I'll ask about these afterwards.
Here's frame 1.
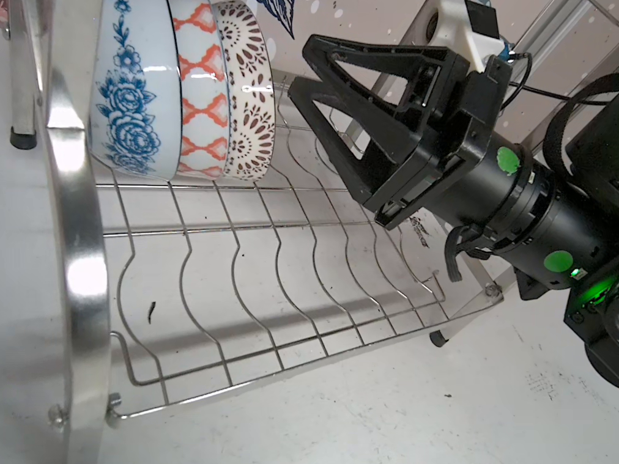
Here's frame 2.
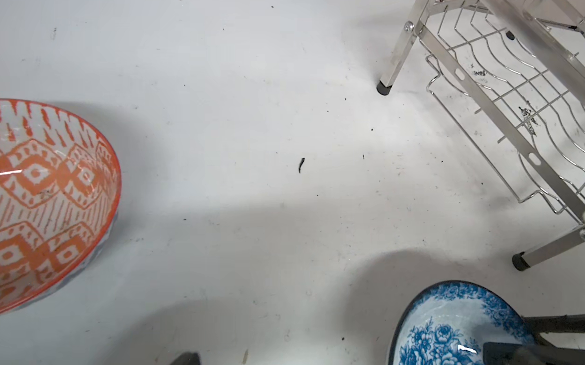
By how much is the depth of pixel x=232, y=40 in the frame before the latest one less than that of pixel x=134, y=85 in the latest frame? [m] 0.058 m
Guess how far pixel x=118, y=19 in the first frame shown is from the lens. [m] 0.208 m
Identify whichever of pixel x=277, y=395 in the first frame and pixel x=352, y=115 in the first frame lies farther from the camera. Pixel x=277, y=395 in the first frame
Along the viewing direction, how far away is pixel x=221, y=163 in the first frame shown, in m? 0.265 m
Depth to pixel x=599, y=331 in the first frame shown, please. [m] 0.218 m
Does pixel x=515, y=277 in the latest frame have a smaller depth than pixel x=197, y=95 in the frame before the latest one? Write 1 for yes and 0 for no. 0
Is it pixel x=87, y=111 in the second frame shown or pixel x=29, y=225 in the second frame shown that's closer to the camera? Pixel x=29, y=225 in the second frame shown
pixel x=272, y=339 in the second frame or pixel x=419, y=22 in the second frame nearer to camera Pixel x=272, y=339 in the second frame
